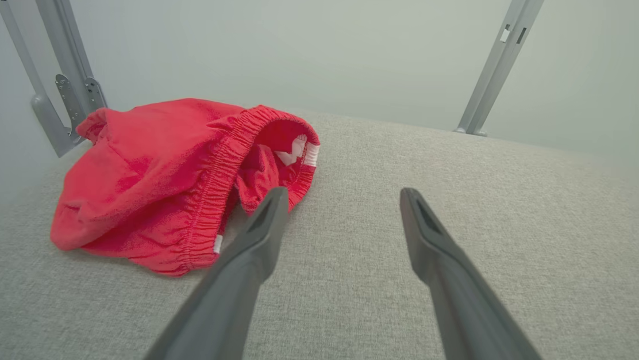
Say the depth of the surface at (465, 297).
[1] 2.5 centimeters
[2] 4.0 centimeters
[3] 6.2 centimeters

[3]

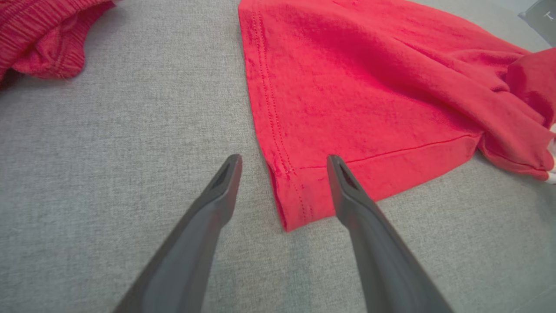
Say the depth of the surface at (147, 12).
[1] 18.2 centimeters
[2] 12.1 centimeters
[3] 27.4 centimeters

[1]

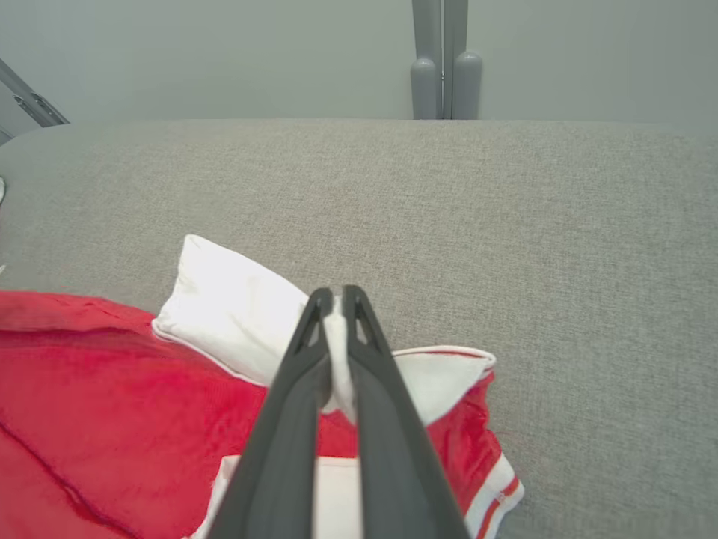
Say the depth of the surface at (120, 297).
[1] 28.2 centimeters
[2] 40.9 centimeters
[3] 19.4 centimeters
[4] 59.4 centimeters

[1]

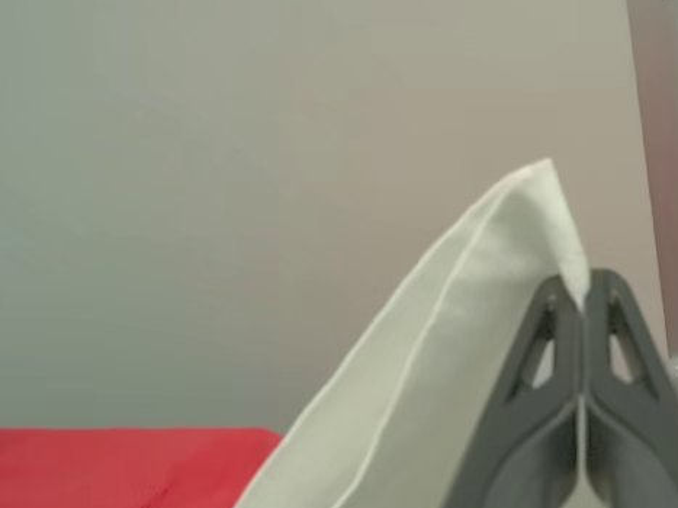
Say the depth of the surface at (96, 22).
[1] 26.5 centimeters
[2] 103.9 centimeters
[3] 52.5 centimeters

[3]

